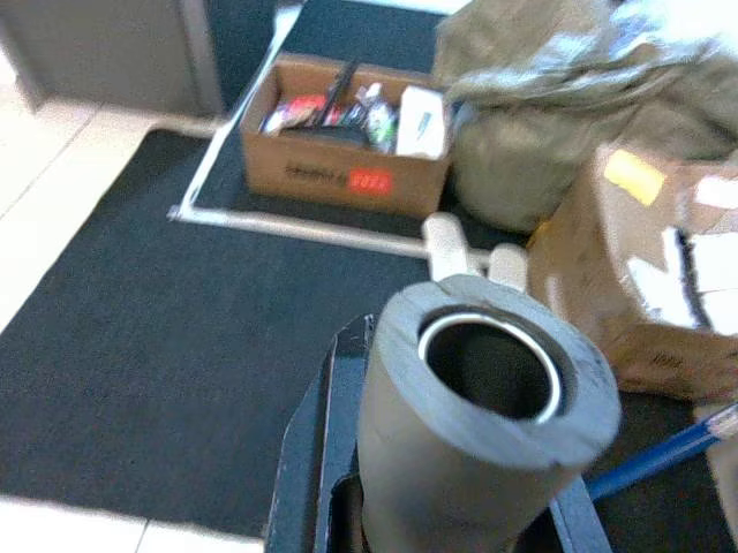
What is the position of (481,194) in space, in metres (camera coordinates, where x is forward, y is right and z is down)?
(1.004, 0.239, -0.162)

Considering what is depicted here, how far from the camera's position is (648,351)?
67.9 centimetres

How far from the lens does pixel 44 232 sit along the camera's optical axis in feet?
3.283

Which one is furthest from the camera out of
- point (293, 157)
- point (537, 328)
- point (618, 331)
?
point (293, 157)

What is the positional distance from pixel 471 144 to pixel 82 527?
940mm

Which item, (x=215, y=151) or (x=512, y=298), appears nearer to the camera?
(x=512, y=298)

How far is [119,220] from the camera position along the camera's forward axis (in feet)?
3.376

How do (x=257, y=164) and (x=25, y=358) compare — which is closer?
(x=25, y=358)

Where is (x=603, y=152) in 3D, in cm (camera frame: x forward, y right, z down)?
(80.4, 40.2, -20.1)

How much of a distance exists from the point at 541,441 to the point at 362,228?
0.994 metres

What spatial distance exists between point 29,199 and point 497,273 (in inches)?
41.46

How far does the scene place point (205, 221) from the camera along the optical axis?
1044 millimetres

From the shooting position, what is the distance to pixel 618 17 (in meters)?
0.936

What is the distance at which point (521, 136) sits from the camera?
0.887 meters

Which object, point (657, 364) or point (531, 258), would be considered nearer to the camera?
point (657, 364)

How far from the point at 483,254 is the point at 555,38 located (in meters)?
0.444

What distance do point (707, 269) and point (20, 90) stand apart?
1.576 m

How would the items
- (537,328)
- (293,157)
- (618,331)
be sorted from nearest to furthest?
(537,328) < (618,331) < (293,157)

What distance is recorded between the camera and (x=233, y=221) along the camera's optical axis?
1049 millimetres

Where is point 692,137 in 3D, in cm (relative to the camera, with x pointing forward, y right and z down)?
(85.2, 58.8, -24.1)

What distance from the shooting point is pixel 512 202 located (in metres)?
0.978

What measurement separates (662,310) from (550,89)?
0.432 meters

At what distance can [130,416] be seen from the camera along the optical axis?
774mm
